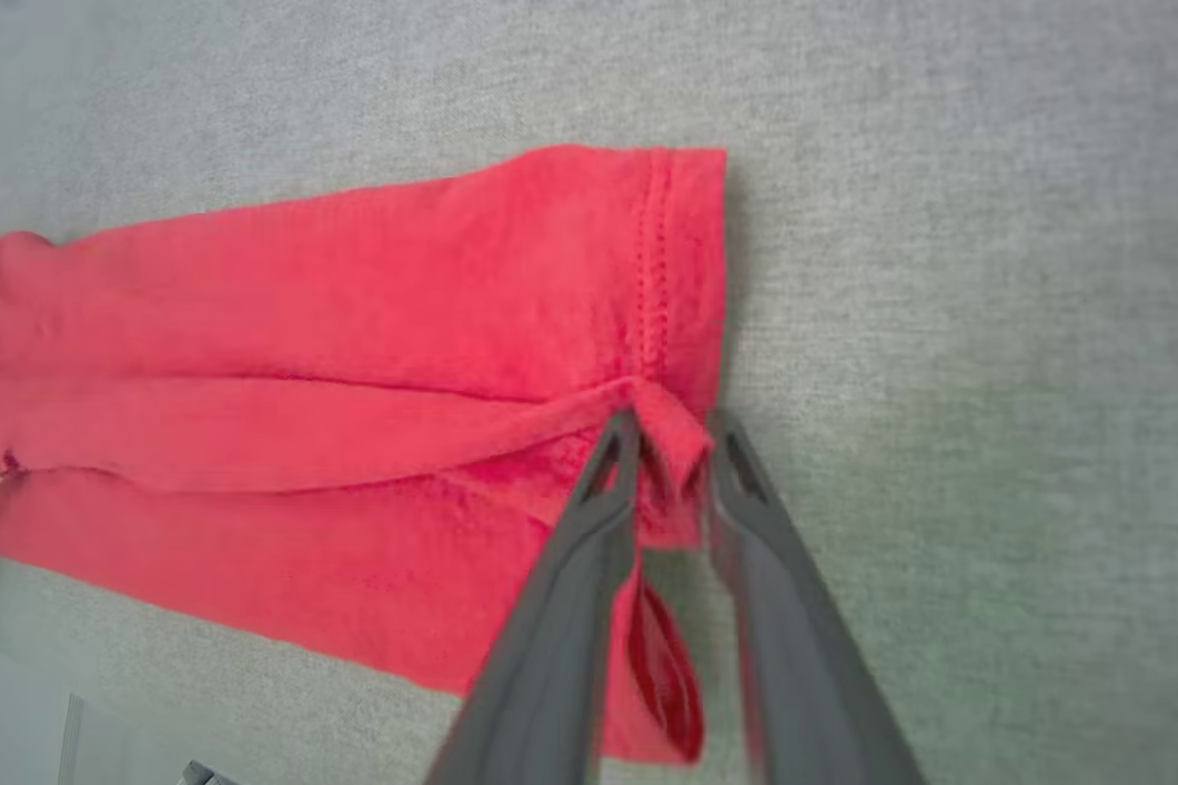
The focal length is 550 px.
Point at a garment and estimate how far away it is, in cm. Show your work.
Location: (290, 390)
Edges: (340, 193), (340, 656)
Apparent span = 656 - 193 = 463 px
Real span ≈ 13.5 cm
Depth = focal length * real span / apparent span = 550 * 13.5 / 463 = 16.0 cm
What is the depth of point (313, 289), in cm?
15.7
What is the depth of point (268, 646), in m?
0.17
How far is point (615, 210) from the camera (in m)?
0.12
